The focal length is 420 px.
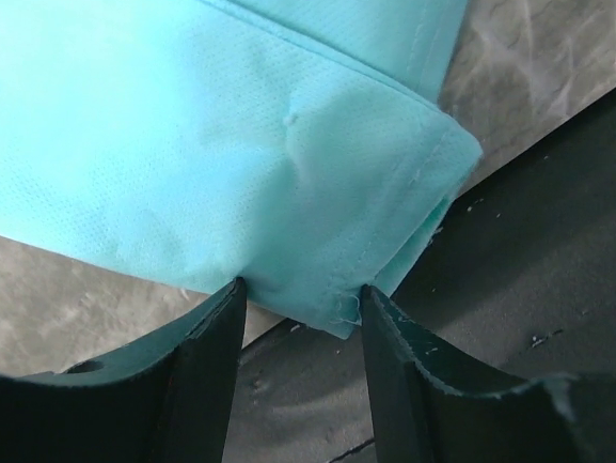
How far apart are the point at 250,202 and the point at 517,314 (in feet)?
0.347

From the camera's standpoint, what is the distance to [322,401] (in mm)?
170

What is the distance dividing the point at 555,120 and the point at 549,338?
0.081m

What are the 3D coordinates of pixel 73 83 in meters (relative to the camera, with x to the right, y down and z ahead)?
(-0.071, -0.044, 0.128)

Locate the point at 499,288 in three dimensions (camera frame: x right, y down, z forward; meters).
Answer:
(0.069, 0.021, 0.149)

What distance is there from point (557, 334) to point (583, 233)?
0.041m

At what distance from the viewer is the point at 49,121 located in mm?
132

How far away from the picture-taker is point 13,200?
14.1 cm

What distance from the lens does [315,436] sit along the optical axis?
17.7 cm

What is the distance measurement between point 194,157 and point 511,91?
10.0 cm

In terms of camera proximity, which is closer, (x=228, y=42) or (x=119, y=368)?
(x=119, y=368)

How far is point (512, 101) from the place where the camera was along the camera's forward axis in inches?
5.02

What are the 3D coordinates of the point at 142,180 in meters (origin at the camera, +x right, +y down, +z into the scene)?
(-0.054, -0.017, 0.137)

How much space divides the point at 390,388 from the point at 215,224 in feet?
0.262

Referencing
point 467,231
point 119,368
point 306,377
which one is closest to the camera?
point 119,368

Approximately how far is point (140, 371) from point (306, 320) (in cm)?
8.6

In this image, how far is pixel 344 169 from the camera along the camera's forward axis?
13.2 cm

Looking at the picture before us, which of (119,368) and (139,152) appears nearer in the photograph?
(119,368)

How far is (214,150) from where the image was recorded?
0.132 meters

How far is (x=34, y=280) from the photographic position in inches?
6.14

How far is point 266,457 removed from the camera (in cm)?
18.2

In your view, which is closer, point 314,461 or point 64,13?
point 64,13

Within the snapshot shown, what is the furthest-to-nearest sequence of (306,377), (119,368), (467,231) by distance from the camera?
1. (306,377)
2. (467,231)
3. (119,368)
